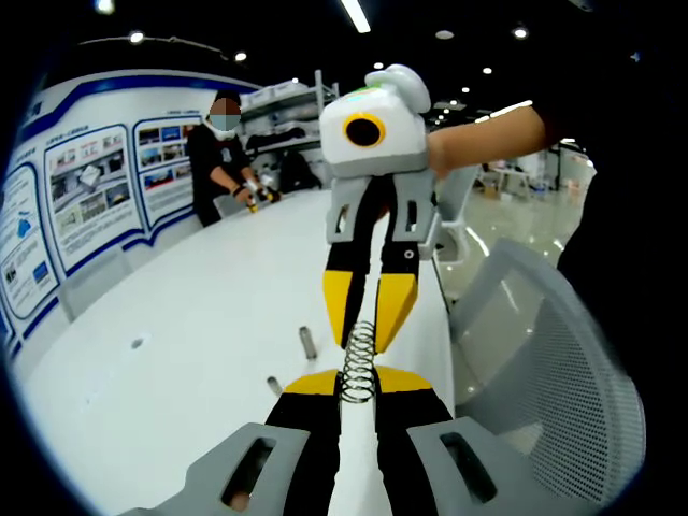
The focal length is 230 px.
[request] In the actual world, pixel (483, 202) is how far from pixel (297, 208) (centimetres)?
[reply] Looks like 363 centimetres.
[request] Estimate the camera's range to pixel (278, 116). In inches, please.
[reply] Roughly 116 inches from the viewpoint.
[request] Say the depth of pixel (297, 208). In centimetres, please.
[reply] Somewhere near 122 centimetres.
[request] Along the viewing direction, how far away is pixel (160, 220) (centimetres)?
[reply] Around 166 centimetres.
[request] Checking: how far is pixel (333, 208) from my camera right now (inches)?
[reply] Roughly 7 inches from the viewpoint.
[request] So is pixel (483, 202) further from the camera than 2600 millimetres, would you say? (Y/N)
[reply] Y
